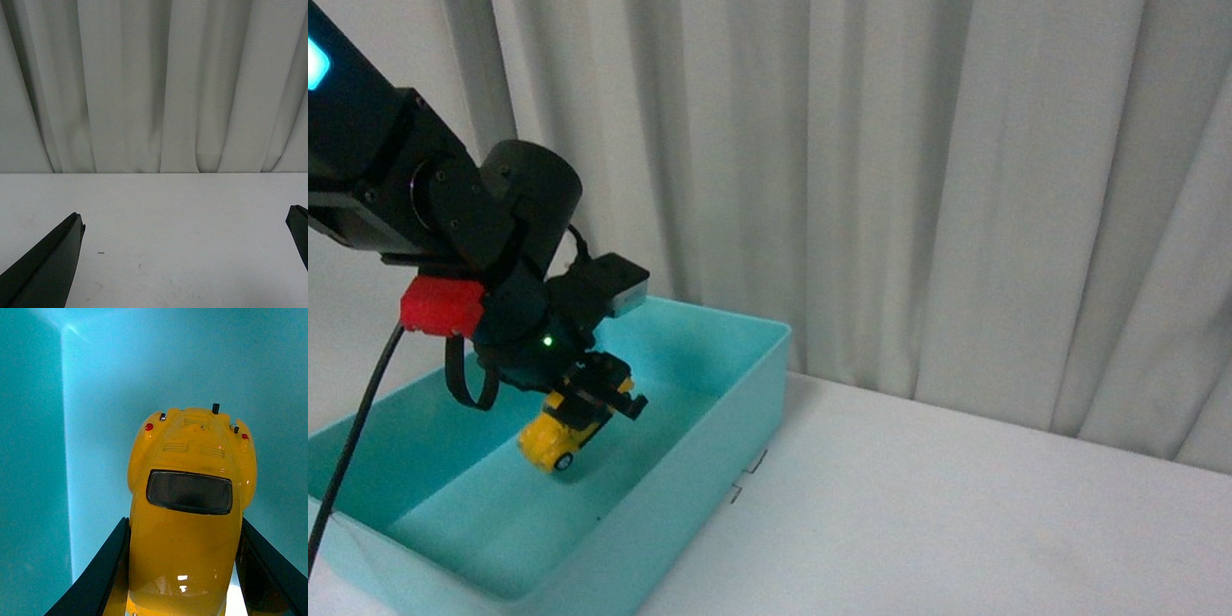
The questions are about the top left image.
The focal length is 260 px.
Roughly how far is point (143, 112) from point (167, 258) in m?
0.252

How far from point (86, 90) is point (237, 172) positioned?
13.95 inches

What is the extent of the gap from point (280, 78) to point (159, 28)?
0.694 ft

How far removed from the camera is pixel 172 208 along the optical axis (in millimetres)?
472

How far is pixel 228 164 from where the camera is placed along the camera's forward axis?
1.777 ft

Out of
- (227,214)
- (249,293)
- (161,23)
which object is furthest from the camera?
(227,214)

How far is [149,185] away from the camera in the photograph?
52.9 centimetres

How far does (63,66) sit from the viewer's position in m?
0.424

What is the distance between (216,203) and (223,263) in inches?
5.12

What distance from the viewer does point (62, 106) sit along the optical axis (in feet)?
1.510

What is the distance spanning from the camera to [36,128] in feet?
1.605

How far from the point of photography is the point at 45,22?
15.01 inches

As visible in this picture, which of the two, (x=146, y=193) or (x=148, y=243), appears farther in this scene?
(x=146, y=193)

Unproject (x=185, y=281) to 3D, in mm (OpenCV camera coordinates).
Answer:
(43, 177, 349)

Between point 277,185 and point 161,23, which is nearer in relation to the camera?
point 161,23

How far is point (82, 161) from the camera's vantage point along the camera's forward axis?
21.45 inches

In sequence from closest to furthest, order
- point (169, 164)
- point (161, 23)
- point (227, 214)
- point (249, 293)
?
1. point (249, 293)
2. point (161, 23)
3. point (227, 214)
4. point (169, 164)

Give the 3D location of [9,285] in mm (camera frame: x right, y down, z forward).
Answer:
(-36, 33, 62)

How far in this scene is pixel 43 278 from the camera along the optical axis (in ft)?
0.230

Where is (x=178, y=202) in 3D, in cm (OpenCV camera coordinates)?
(4.7, 9.2, 48.5)

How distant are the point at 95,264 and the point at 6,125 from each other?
0.310m

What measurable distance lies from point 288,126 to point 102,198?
1.261 ft

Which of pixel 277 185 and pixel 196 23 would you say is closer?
pixel 196 23
